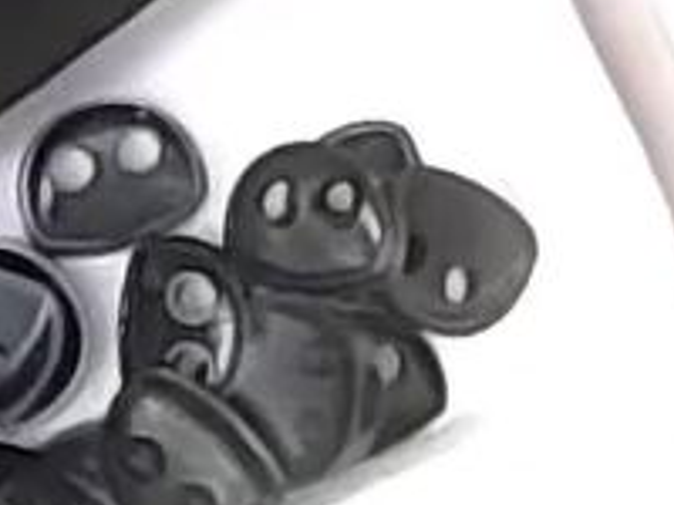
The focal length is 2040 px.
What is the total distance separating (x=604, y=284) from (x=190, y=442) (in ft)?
0.286

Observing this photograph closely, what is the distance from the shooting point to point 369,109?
40.7 cm

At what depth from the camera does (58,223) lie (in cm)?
39.3

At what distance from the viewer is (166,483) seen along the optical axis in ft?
1.262

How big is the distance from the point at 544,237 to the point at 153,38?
3.42 inches

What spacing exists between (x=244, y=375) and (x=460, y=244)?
0.051m

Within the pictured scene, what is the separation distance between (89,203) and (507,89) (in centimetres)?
8.5

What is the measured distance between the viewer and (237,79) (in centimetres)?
40.7

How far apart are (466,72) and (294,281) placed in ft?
0.176

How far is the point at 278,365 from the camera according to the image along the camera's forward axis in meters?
0.391

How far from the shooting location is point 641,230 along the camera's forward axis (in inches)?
15.67

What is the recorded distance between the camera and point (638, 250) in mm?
400

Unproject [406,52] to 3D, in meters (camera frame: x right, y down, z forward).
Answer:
(0.014, -0.040, 0.403)

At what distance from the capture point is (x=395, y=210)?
38.7cm

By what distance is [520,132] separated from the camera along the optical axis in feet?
1.323

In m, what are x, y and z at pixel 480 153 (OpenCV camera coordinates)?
(0.028, -0.020, 0.407)

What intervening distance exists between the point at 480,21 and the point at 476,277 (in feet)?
0.166

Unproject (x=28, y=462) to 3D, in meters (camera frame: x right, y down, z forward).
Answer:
(-0.060, 0.041, 0.393)
